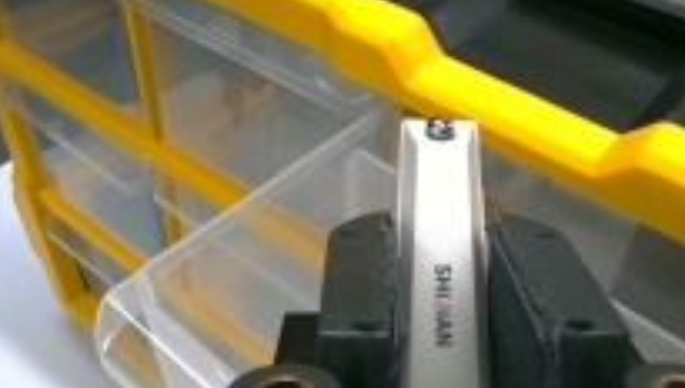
[request] From where the camera stands, is pixel column 643, row 168 or pixel column 65, row 182 closer? Return JSON.
[reply] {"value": "pixel column 643, row 168"}
[request] From where the camera stands, is pixel column 158, row 8 or pixel column 168, row 265 closer? Return JSON.
[reply] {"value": "pixel column 168, row 265"}
[request] From where the camera stands, is pixel column 212, row 152 or pixel column 292, row 235 closer? Return JSON.
[reply] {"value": "pixel column 292, row 235"}
[request] Estimate how far from the lens pixel column 78, row 188 is. Answer in cm. Roughly is fine. Return JSON.
[reply] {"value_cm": 40}
[request] Could you work out the distance between pixel column 212, row 152 and pixel column 65, row 182, in cm? Roughly is fine. Return JSON.
[reply] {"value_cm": 16}
[request] How distant is pixel column 643, row 168 from pixel column 168, row 265, in cm? Roughly is fine. Return JSON.
[reply] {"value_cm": 10}
